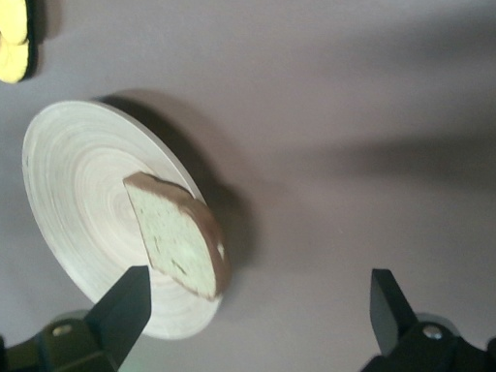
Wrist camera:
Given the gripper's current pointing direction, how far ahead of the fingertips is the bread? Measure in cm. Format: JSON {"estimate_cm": 17.9}
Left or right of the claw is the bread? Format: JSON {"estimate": "left"}
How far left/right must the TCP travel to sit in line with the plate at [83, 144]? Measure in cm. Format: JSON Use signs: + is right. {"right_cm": -22.1}
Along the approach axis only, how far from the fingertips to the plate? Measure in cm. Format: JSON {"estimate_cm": 26.8}
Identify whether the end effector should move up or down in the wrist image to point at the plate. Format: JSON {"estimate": "up"}
